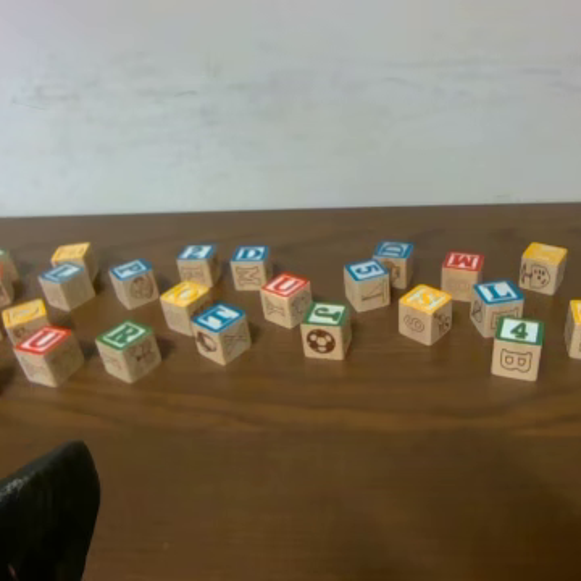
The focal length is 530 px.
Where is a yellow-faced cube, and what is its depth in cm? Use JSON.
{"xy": [543, 263], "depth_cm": 43.0}
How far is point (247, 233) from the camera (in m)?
0.58
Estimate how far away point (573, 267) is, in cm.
47.4
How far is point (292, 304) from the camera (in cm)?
41.0
